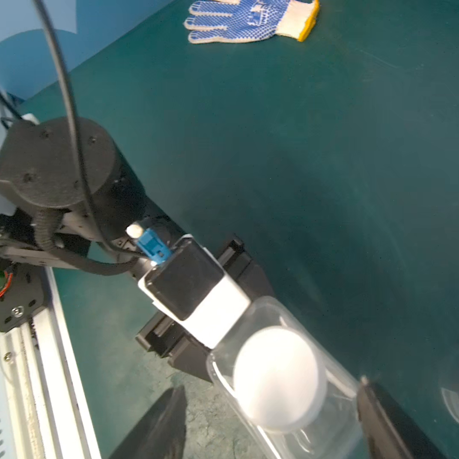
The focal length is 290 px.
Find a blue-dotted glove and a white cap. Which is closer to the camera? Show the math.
Blue-dotted glove: pixel (248, 20), depth ≈ 47.4 cm
White cap: pixel (279, 373), depth ≈ 12.7 cm
Depths: 12.7 < 47.4
Answer: white cap
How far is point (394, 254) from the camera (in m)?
0.313
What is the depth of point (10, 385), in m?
0.339
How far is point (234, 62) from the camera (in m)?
0.454
